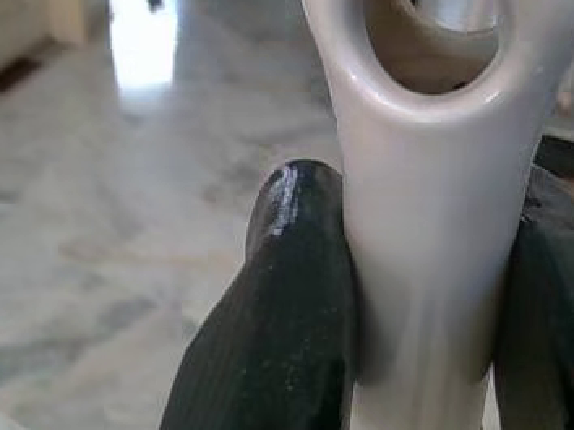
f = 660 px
Q: Distance of the point at <373, 167> from the lens?
A: Around 2.7 inches
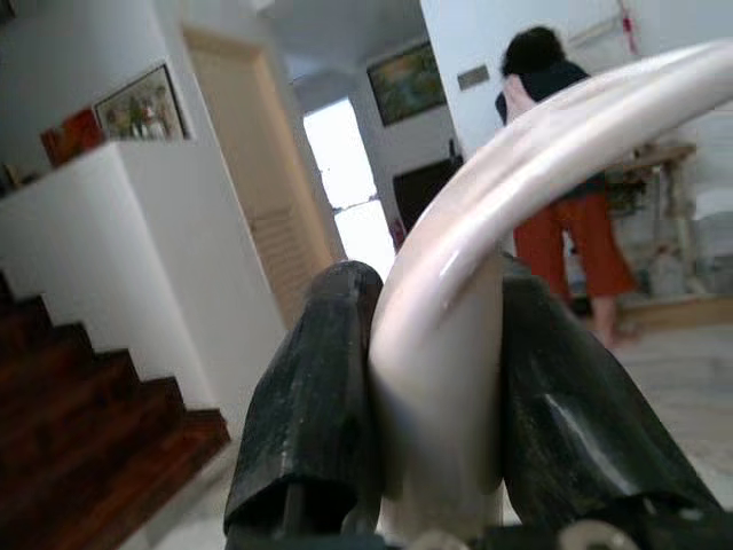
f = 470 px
Q: Distance of the point at <353, 307> from the lens?
A: Around 2.9 inches
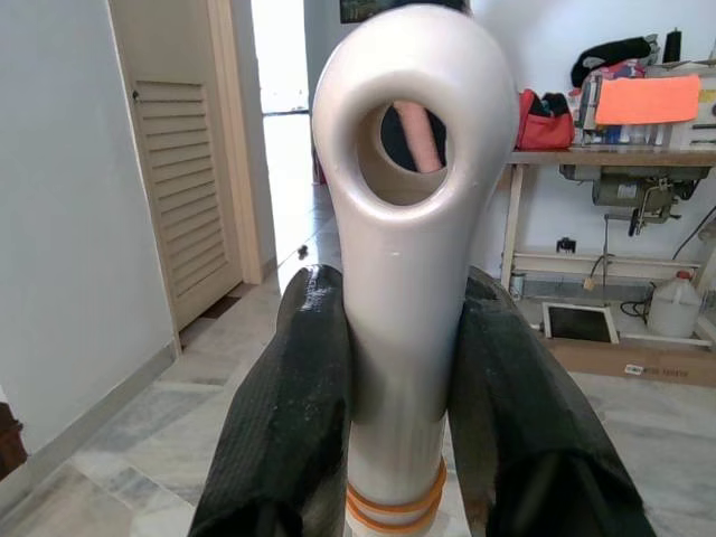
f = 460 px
Q: Distance of the point at <349, 182> from the lens?
A: Around 2.7 inches
